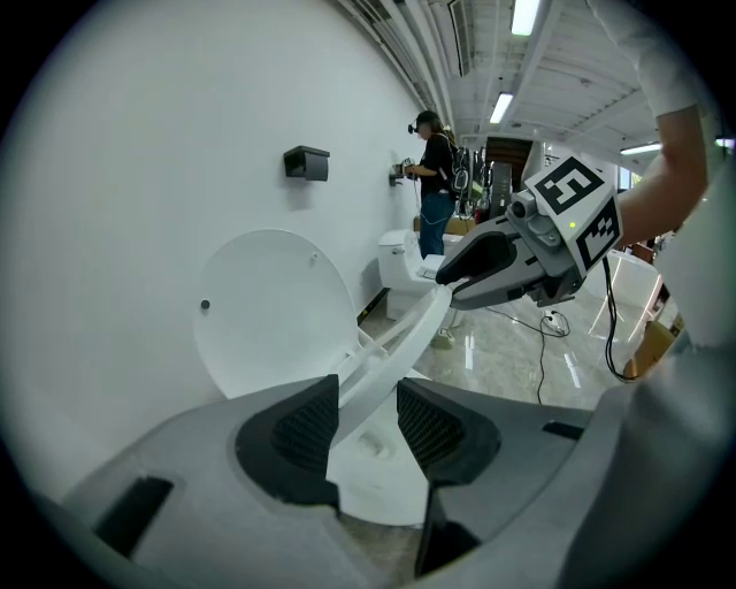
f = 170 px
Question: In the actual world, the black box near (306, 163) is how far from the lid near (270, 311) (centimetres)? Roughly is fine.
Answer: 58 cm

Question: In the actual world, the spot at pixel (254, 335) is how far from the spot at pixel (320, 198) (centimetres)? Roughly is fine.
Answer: 74 cm

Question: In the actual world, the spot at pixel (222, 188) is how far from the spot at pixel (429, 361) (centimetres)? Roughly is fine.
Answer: 128 cm

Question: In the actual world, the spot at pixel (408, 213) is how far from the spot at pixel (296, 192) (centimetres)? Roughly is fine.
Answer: 173 cm

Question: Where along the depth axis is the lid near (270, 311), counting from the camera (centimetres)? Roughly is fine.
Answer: 34 cm

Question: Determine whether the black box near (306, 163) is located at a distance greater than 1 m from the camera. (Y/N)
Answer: N

